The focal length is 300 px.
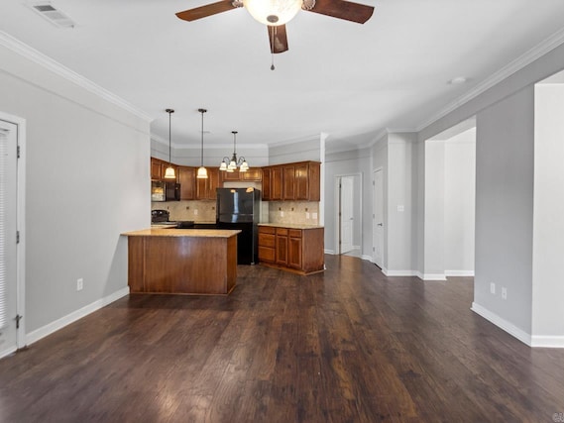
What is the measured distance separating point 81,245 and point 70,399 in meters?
1.90

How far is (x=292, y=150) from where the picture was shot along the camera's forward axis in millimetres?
6420

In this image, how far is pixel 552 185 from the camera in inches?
105

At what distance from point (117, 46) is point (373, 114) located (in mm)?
3486

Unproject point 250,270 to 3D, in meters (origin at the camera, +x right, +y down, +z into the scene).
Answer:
(-0.62, 1.16, 5.82)

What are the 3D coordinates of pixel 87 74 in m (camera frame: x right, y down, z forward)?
(-2.09, -1.47, 3.24)

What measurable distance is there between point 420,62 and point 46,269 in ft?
13.8

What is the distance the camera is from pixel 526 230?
9.11 feet

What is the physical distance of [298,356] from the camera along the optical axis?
253cm

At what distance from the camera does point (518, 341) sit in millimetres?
2811

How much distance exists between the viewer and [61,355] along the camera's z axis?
2581 mm

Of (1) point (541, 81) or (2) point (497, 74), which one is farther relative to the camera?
(2) point (497, 74)

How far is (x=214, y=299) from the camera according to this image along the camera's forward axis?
4077 mm

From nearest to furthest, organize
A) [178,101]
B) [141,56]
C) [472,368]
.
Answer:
1. [472,368]
2. [141,56]
3. [178,101]

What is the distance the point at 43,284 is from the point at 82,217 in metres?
0.81

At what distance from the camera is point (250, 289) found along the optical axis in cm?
455

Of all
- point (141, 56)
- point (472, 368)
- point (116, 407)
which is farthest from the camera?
point (141, 56)

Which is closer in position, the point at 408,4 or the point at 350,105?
the point at 408,4

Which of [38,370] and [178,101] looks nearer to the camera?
[38,370]

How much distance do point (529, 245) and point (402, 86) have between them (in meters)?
2.13

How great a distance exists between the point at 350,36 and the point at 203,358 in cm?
295

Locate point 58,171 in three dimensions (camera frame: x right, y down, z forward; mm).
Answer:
(-2294, -407, 3105)

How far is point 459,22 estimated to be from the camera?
226cm
